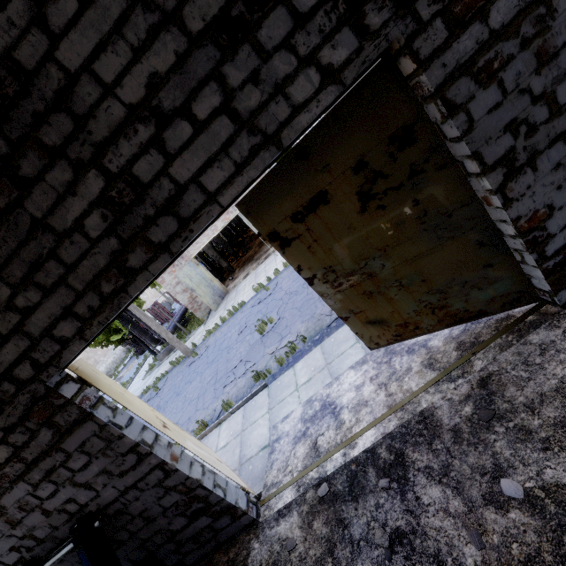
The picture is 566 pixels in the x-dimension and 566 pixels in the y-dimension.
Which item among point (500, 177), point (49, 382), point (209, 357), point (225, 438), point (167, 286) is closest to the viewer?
point (500, 177)

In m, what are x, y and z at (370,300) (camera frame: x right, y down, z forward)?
(1.52, 0.30, 4.95)

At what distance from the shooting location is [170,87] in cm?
264

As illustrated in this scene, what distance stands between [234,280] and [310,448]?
20.4 metres

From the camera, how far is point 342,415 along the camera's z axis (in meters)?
5.25

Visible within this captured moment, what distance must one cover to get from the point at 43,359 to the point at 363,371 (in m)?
5.30

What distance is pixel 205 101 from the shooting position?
2.69 metres

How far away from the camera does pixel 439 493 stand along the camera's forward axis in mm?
3234

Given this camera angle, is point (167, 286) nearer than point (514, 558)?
No

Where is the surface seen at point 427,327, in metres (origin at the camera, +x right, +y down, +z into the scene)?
(2.52, 0.78, 4.93)

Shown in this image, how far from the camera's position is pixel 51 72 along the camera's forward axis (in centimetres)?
254

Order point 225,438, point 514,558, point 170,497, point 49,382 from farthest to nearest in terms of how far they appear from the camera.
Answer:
point 225,438, point 170,497, point 49,382, point 514,558

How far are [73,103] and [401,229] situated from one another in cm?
398

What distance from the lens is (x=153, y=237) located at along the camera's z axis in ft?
10.1

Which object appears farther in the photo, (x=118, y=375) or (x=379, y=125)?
(x=118, y=375)

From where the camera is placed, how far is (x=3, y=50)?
2.47 m

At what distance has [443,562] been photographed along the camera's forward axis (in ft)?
9.33

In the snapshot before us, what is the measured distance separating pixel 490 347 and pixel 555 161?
2457 millimetres

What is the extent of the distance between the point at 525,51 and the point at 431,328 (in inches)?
147

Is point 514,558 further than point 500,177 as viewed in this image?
No

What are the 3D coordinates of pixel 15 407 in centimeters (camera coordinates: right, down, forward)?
(-345, 160, 365)

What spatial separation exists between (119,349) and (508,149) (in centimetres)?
4990

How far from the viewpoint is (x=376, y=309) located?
5.04 m
